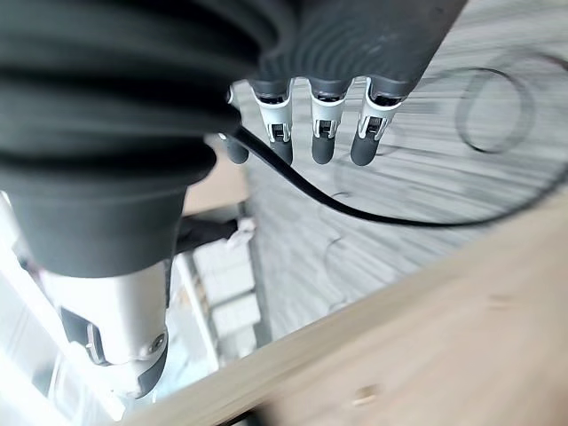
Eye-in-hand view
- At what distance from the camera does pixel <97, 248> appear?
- Around 8.0 cm
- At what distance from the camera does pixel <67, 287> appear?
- Around 9.8 cm
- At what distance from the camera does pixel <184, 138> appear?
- Around 6.3 cm
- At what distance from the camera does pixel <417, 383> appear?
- Around 16.9 cm
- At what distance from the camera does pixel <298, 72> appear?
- Around 6.8 cm
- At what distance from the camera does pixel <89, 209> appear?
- Around 6.2 cm
